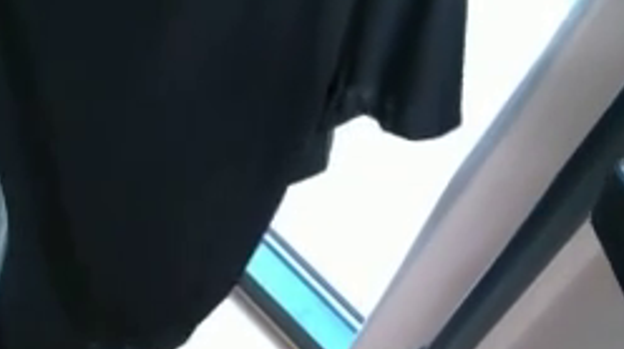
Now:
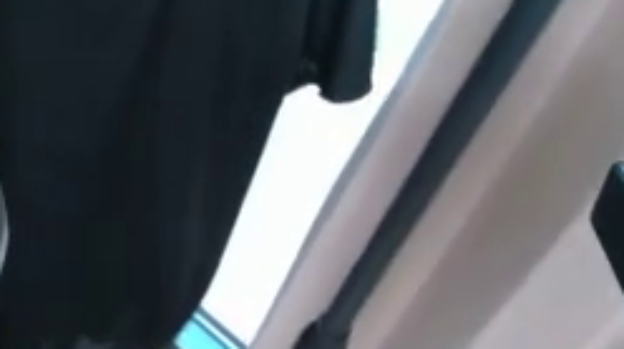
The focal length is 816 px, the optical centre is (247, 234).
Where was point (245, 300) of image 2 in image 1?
[366, 268]
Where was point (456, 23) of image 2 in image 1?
out of view
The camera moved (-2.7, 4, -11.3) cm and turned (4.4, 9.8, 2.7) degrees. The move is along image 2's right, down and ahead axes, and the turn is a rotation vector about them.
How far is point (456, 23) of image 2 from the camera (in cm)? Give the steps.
Match in image 1: out of view, so can't triangulate
Depth: about 57.8 cm
